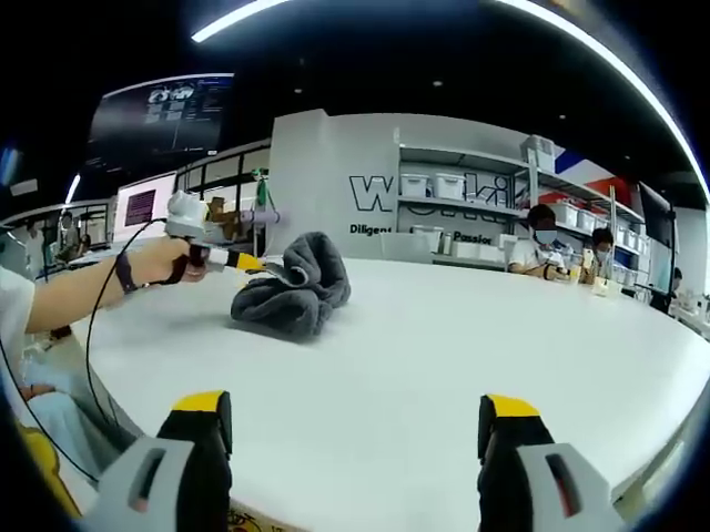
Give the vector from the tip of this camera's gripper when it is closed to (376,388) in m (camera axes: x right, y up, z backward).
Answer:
(0.009, -0.052, -0.099)

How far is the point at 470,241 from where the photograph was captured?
2.640 meters

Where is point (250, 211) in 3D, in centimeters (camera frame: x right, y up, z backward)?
(-114.9, 80.8, -224.6)

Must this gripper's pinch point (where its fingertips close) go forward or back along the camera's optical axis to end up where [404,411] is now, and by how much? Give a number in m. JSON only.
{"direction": "forward", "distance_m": 0.063}

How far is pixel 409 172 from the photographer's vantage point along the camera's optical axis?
101.46 inches

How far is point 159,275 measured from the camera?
10.44 inches

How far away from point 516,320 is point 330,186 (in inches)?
110.98

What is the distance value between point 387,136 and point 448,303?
282.1 cm

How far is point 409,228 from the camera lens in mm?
2747

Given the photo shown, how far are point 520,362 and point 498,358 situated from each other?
0.036 metres

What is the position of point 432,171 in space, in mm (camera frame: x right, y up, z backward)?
(925, 1411, -2520)

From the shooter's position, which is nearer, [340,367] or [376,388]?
[376,388]

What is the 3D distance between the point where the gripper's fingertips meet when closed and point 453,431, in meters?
0.106

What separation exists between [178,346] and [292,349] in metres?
0.179

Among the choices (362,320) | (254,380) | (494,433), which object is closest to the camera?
(494,433)

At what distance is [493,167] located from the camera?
7.084 ft

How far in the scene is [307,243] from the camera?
16.05 inches

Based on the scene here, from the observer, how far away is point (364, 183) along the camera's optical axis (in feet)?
8.970

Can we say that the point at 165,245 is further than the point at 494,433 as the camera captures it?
Yes

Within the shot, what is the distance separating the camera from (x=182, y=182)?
376.8 centimetres

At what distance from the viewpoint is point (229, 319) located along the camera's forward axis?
0.376m

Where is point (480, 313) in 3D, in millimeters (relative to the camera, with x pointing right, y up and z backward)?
(273, -60, -461)

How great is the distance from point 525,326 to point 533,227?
1.327m

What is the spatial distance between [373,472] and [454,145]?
127.41 inches

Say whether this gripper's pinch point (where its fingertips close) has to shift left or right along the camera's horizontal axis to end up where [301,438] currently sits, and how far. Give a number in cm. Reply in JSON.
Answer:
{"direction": "left", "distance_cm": 5.6}

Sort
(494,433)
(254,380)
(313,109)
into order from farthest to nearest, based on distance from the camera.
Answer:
(313,109), (254,380), (494,433)

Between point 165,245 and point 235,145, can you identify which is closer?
point 165,245
